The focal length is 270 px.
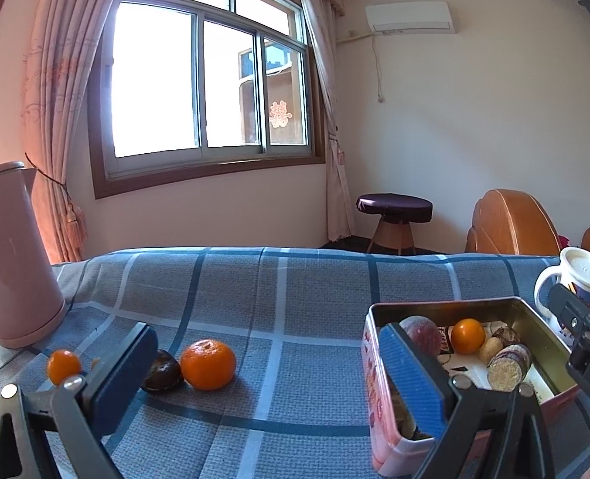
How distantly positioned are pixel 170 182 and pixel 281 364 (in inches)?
44.95

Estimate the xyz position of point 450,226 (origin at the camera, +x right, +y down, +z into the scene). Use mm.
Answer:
(1410, -127, 2124)

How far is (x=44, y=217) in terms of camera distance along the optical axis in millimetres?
614

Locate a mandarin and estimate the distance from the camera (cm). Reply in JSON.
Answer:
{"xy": [208, 364], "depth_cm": 18.5}

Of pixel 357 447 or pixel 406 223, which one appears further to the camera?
pixel 406 223

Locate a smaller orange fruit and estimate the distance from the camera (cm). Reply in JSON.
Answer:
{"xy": [63, 366], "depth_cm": 14.9}

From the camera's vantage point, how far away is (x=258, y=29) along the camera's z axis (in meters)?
1.447

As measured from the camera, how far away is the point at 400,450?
0.341 ft

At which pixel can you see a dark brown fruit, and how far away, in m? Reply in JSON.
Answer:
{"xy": [161, 372], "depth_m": 0.179}

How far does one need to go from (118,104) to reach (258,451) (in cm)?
132.0

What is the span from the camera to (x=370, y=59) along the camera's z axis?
6.614ft

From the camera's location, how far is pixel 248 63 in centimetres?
152.4

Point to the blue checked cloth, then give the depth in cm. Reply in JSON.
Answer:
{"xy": [275, 299], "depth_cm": 28.8}

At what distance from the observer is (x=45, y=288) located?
23.1 cm

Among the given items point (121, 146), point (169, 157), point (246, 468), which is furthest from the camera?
point (169, 157)

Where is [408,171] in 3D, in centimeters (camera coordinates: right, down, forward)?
(102.9, -61.3, 220.1)

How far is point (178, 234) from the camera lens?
1.225 meters

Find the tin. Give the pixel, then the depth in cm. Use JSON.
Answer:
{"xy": [381, 391], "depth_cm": 15.0}

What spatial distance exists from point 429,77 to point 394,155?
82.9 centimetres

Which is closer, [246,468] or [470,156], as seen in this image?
[246,468]

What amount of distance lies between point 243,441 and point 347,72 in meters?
2.737

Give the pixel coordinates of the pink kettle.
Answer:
(0, 252)

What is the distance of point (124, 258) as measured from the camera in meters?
0.323
